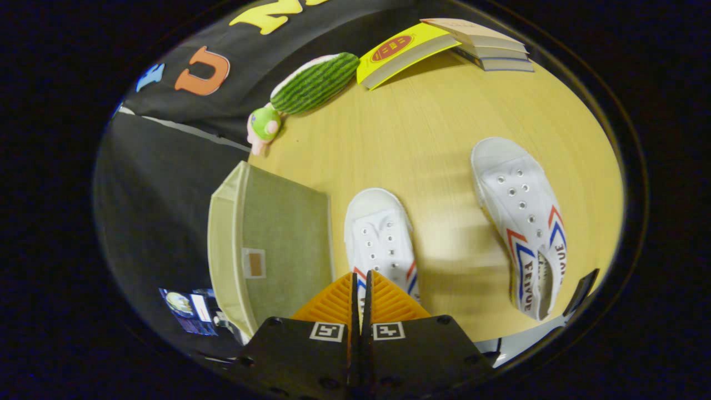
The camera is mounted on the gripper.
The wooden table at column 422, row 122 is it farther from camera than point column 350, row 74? no
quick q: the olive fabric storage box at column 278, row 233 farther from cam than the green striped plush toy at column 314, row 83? no
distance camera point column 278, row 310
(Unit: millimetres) 159mm
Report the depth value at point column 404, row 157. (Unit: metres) 0.265m
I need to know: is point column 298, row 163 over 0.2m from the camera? yes
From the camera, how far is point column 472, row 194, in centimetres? 19.6cm
